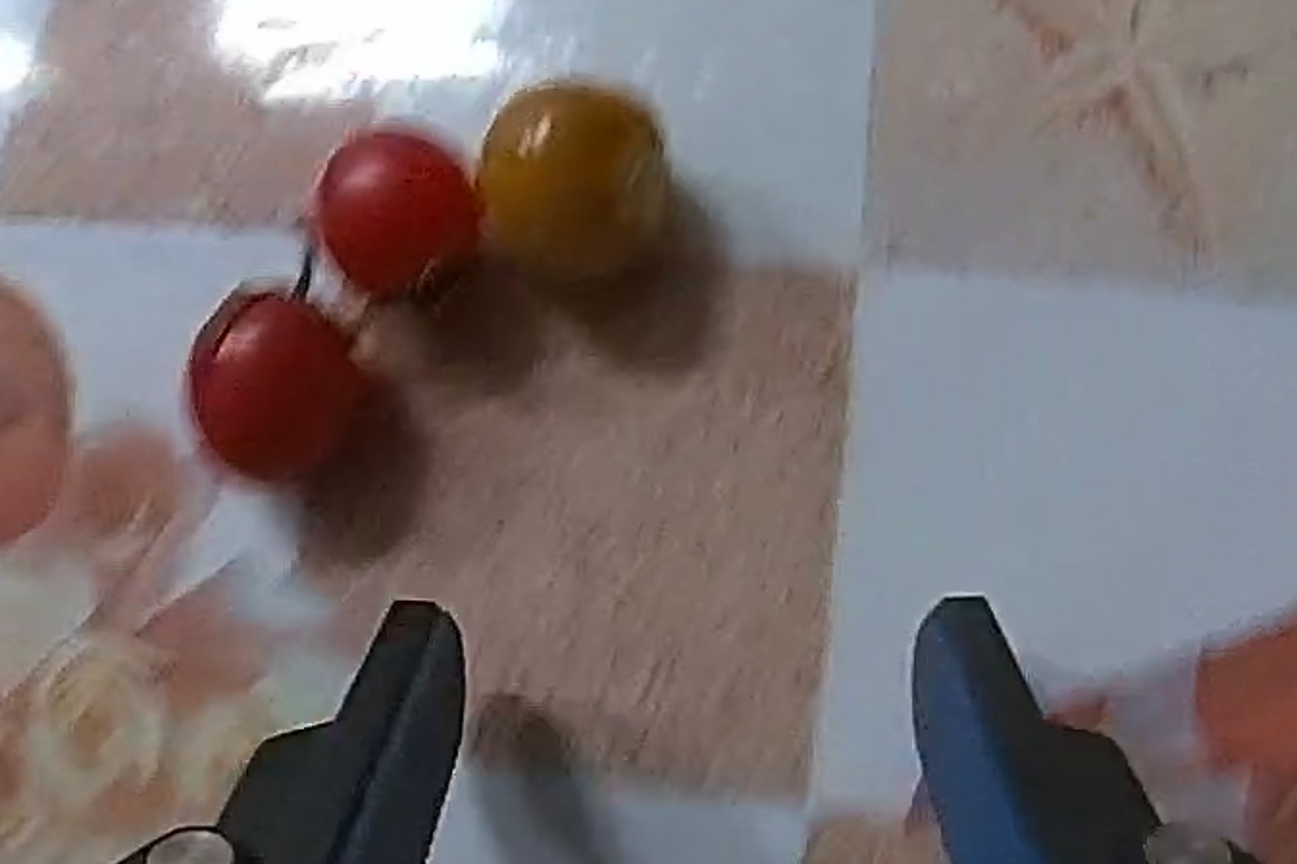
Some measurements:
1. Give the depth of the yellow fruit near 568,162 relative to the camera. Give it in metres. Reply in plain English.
Relative to the camera, the yellow fruit near 568,162 sits at a depth of 0.130 metres.
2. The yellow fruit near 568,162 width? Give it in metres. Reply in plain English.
The estimated width of the yellow fruit near 568,162 is 0.022 metres.
